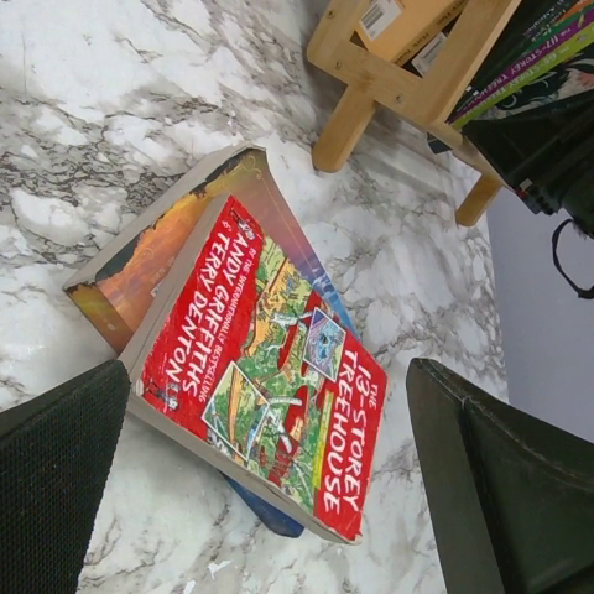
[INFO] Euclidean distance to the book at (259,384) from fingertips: 15.3 cm
